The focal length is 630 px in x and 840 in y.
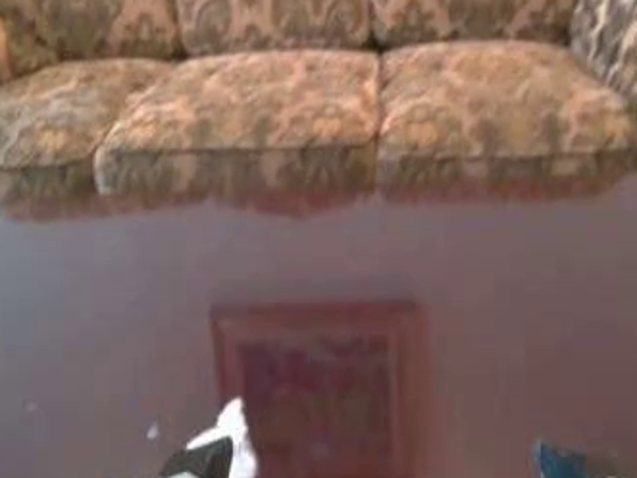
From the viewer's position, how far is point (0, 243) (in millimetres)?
833

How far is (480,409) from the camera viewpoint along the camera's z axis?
50.9 cm

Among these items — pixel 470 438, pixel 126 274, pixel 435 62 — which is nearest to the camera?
pixel 470 438

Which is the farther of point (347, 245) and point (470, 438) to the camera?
point (347, 245)

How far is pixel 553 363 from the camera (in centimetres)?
54.8

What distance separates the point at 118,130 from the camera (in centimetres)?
130.5

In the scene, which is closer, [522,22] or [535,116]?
[535,116]

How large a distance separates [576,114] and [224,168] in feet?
2.26

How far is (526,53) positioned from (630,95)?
355 mm

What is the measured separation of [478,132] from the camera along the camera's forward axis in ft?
3.94

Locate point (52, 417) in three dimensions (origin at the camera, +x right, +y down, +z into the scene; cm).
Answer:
(-23.0, 11.6, 55.1)

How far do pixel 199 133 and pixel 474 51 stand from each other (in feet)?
2.44

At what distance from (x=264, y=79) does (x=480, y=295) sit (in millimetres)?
905

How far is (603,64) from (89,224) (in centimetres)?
113.8

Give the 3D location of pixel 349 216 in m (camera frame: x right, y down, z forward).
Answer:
(0.040, -0.022, 0.812)

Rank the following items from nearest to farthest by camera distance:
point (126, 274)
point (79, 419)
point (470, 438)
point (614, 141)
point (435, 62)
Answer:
1. point (470, 438)
2. point (79, 419)
3. point (126, 274)
4. point (614, 141)
5. point (435, 62)

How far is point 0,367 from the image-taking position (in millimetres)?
615

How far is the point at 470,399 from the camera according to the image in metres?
0.52

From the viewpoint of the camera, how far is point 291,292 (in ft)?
2.24

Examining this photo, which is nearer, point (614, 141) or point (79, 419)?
point (79, 419)

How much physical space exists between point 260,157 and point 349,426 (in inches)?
29.93

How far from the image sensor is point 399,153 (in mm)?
1200

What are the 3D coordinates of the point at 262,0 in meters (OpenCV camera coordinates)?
(-0.153, -0.491, 1.742)
